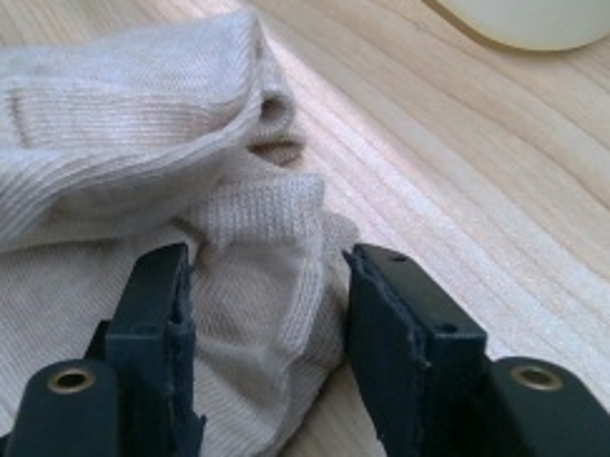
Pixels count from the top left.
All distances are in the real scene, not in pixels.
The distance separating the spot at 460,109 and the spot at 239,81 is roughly 72mm.
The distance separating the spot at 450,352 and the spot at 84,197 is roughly 53mm.
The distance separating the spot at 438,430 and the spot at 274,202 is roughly 41mm.
